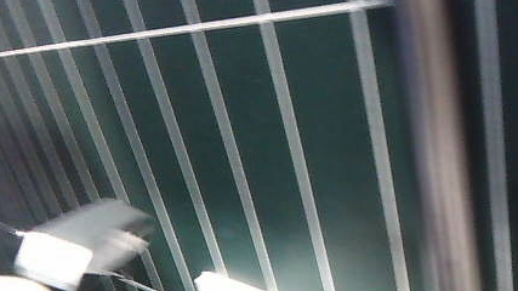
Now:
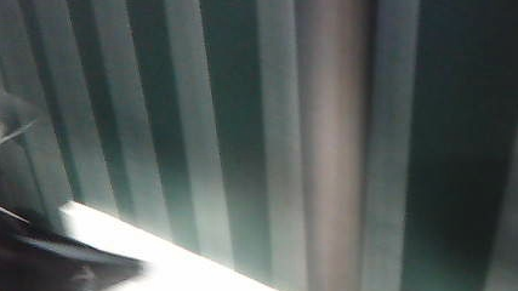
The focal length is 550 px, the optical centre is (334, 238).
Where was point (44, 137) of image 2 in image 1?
[176, 217]
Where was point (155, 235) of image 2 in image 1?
out of view
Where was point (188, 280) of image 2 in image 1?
out of view
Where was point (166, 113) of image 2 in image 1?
[284, 185]
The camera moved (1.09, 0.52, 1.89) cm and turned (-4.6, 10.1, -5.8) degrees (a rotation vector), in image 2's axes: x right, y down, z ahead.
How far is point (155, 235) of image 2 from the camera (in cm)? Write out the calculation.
Match in image 1: out of view, so can't triangulate
Depth ≈ 45.2 cm
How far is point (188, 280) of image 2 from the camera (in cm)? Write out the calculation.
Match in image 1: out of view, so can't triangulate
Depth ≈ 44.2 cm
